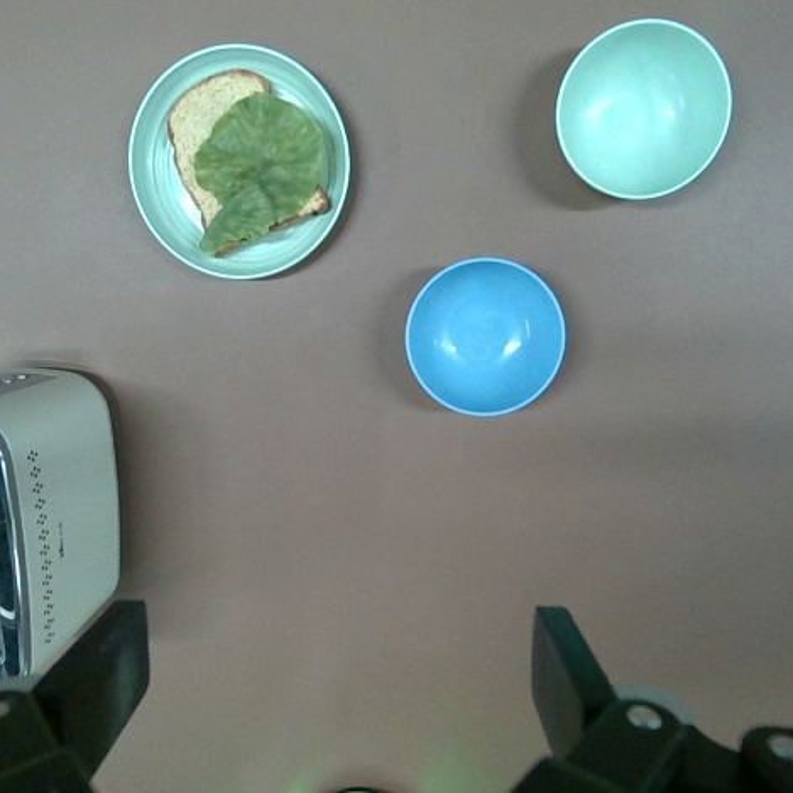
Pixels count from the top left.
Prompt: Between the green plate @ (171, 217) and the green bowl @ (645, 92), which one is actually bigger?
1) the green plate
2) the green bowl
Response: 1)

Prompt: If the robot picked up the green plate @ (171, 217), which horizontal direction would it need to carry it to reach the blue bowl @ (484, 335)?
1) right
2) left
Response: 1)

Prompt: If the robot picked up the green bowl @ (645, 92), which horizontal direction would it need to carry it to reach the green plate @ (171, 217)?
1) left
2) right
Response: 1)

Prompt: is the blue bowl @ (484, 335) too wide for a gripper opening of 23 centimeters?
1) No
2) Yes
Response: 1)

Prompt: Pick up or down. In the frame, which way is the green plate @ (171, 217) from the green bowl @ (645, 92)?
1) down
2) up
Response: 1)

